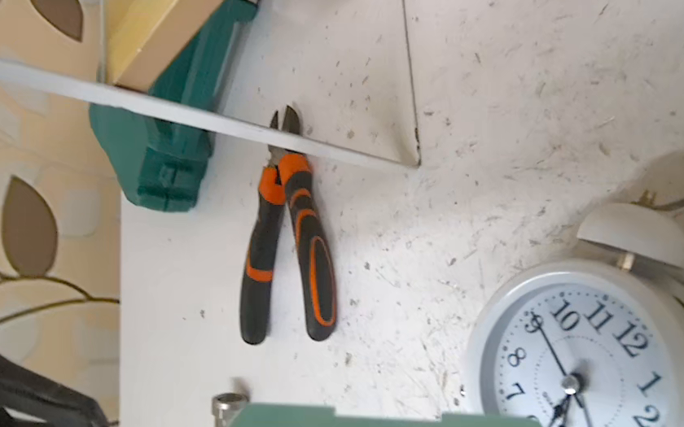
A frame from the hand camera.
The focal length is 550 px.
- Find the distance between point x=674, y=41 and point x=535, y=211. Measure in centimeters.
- 8.1 cm.
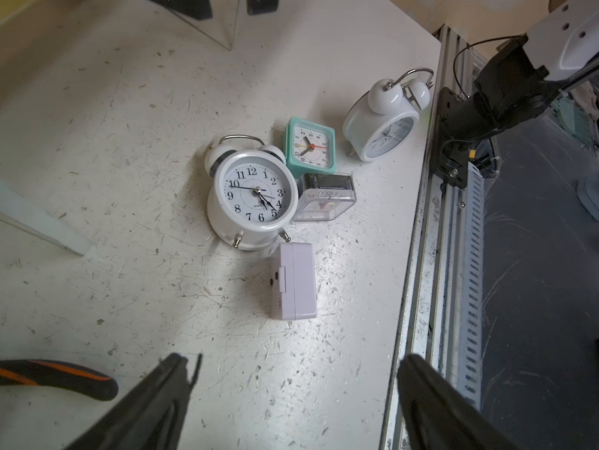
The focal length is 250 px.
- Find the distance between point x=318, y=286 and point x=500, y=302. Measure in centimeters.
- 28.7 cm.
